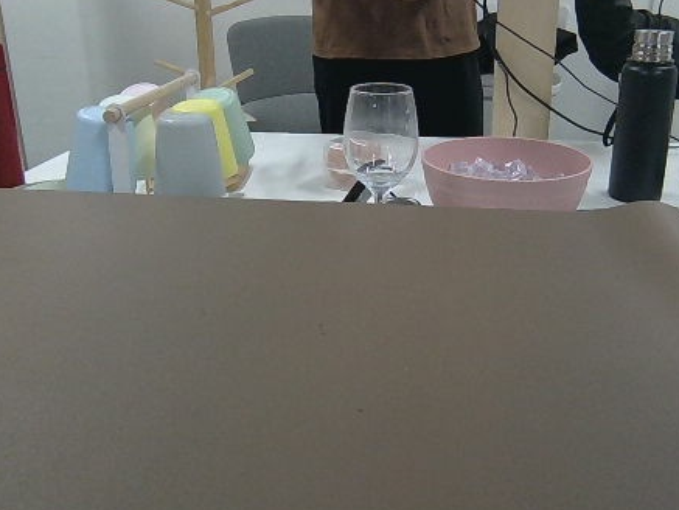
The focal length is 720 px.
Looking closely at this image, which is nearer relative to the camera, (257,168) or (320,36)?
(257,168)

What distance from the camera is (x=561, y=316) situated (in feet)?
1.502

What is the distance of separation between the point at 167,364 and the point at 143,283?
0.116 m

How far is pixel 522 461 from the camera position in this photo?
33.3 cm

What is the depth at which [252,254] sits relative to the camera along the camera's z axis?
1.833 ft

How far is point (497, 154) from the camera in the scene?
2.991 ft

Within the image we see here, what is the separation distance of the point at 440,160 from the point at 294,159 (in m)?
0.369

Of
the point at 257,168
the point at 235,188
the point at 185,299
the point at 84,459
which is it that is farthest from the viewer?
the point at 257,168

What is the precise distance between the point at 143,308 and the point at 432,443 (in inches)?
8.85

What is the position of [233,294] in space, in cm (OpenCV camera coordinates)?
(-7.1, 2.7, 49.5)

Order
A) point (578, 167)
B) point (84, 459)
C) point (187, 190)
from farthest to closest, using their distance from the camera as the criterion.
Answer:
point (578, 167)
point (187, 190)
point (84, 459)

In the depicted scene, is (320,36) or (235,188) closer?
(235,188)

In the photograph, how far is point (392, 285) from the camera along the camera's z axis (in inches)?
19.90

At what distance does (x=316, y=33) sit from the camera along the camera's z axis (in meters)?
1.569

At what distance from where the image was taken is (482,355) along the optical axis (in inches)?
16.41

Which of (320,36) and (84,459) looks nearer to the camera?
(84,459)

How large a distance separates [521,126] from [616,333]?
812 mm

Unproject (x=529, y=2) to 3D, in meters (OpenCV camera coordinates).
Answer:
(0.304, -0.405, 1.127)

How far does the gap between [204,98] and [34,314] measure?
0.421 metres

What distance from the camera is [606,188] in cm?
103.2

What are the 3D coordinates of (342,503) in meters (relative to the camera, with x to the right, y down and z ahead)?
(0.001, 0.104, 0.312)

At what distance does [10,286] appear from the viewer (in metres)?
0.514

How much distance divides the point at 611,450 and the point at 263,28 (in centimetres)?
203.3
